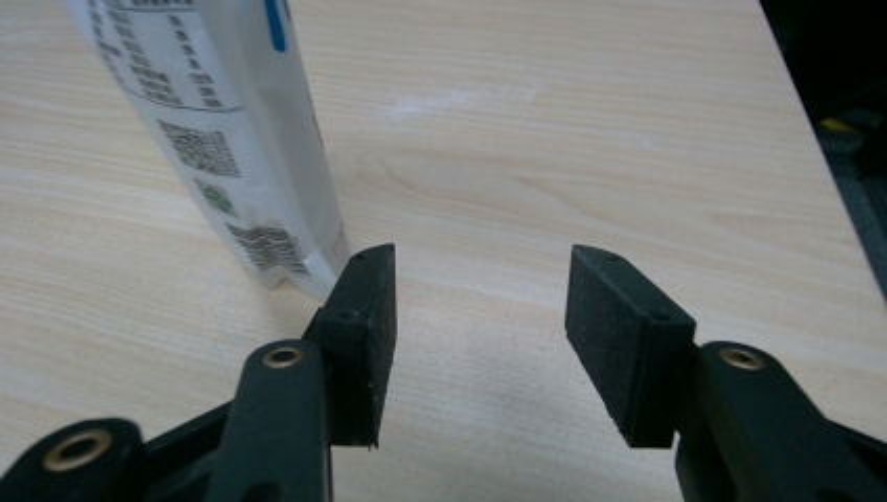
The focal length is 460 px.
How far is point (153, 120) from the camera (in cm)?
11.7
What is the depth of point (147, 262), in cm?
19.4
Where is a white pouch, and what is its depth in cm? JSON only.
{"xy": [201, 59], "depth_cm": 9.7}
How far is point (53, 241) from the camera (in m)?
0.204
